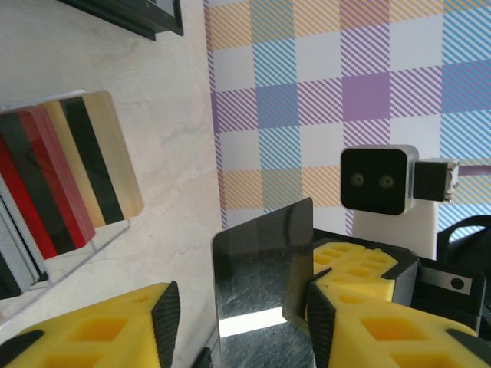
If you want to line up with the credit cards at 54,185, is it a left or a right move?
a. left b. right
a
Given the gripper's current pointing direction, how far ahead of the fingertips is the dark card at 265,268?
1.0 centimeters
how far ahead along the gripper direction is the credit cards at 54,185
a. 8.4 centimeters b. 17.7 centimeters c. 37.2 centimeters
a
